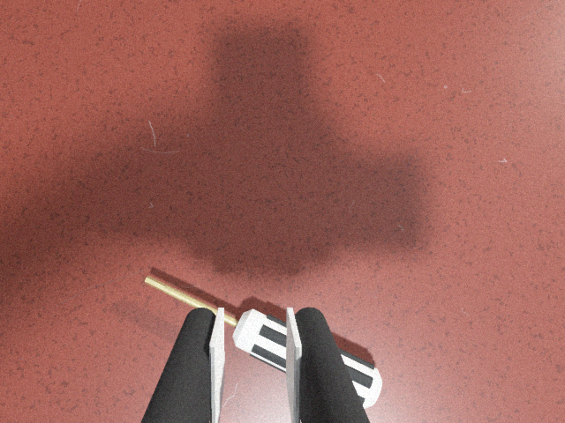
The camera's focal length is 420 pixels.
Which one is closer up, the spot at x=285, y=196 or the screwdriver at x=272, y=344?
The nearer one is the screwdriver at x=272, y=344.
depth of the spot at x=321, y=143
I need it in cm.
Estimated at 21.1 centimetres.
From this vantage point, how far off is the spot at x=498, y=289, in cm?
About 19.7 centimetres.
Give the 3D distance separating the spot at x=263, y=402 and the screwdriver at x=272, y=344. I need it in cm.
Estimated: 3.3 centimetres.
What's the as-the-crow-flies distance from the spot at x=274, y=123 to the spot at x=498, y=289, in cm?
They're about 13.0 centimetres apart.
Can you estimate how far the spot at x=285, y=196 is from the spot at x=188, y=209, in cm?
My estimate is 4.8 centimetres.
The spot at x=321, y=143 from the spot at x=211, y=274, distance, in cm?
About 8.4 centimetres apart.
